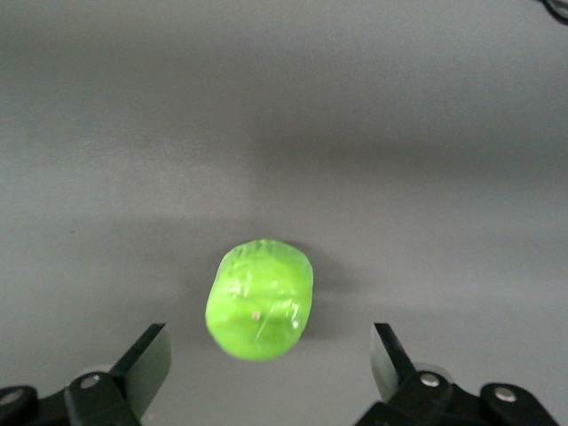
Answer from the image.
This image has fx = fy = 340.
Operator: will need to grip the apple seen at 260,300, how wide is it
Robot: 6.1 cm
